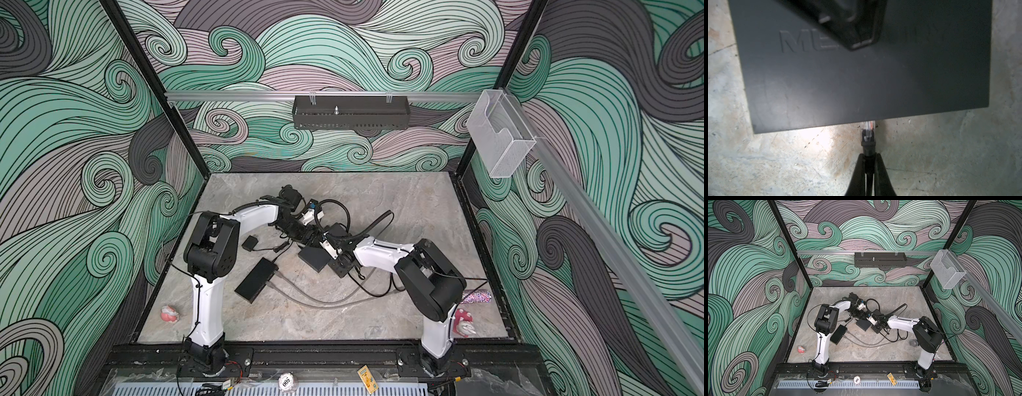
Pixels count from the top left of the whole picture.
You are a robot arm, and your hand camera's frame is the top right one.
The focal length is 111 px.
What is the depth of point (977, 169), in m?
0.113
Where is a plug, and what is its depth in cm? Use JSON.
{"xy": [868, 130], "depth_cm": 8.6}
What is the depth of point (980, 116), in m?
0.107
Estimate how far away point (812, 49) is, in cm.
6.7
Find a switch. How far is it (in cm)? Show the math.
Pixel: (861, 81)
Edges: (741, 66), (990, 66)
Apparent size = 990 − 741 = 249 px
Real size ≈ 16.2 cm
Distance = focal length × real size / apparent size = 111 × 16.2 / 249 = 7.2 cm
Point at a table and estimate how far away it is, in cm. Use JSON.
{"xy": [776, 161], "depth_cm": 9.6}
